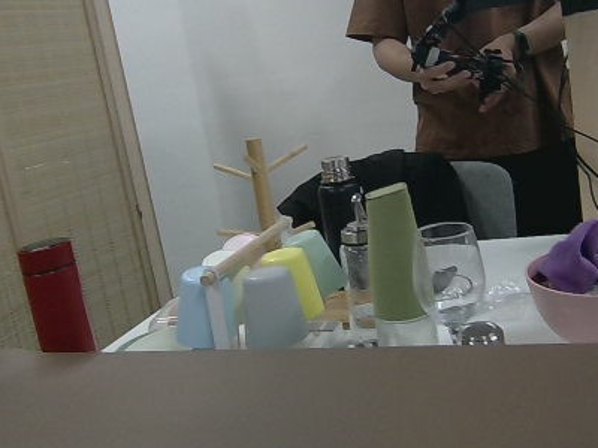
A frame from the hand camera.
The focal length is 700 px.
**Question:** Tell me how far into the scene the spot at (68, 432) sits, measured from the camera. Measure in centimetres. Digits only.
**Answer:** 64.2

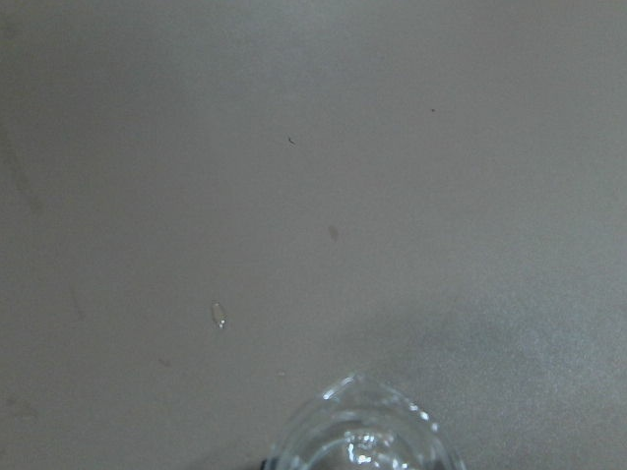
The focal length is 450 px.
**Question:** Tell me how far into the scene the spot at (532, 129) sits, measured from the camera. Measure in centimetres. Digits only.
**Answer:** 28.8

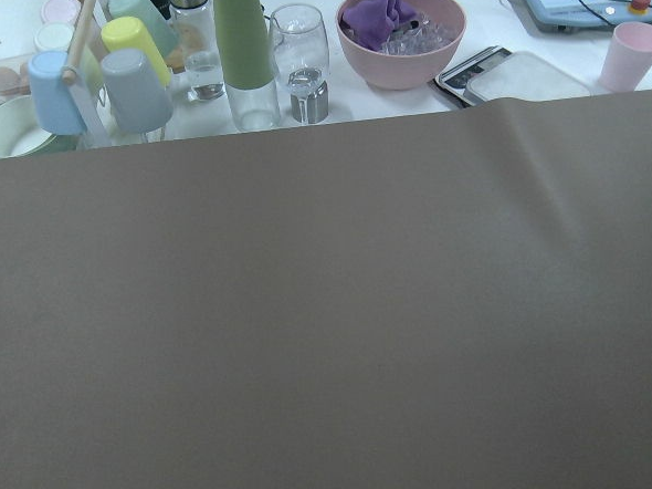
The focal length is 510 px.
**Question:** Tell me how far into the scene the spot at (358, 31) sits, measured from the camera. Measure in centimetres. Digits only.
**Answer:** 76.2

